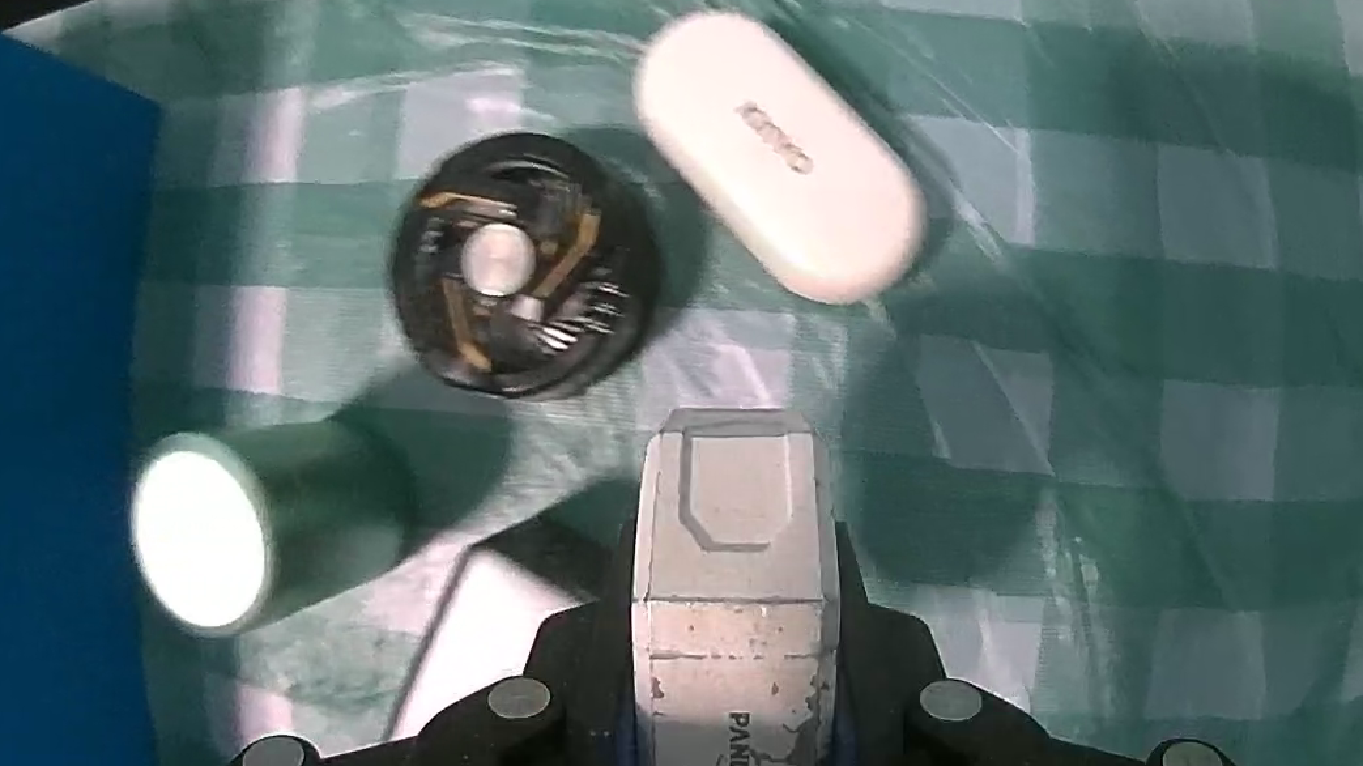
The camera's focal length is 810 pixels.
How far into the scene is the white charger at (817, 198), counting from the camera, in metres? 0.160 metres.
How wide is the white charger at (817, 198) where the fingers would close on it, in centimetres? 3.5 centimetres.
